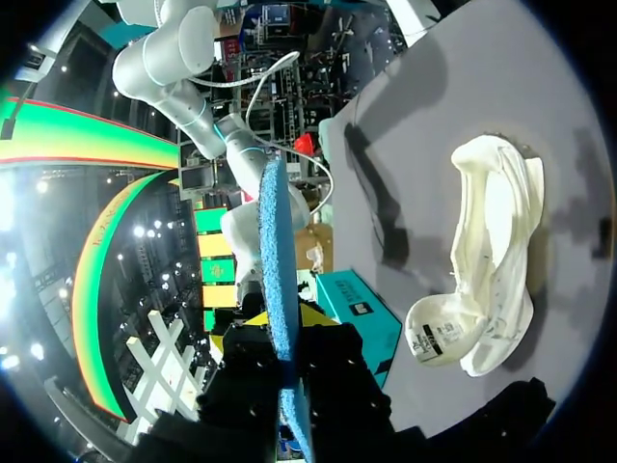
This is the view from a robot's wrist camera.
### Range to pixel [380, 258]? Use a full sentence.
Looking through the camera, pixel [380, 258] is about 0.53m away.

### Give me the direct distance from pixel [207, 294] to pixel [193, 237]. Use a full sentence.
In the real scene, pixel [207, 294] and pixel [193, 237] are separated by 2.30m, point to point.

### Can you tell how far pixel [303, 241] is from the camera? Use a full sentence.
Relative to the camera, pixel [303, 241] sits at a depth of 3.22m.

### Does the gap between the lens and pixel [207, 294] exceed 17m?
no

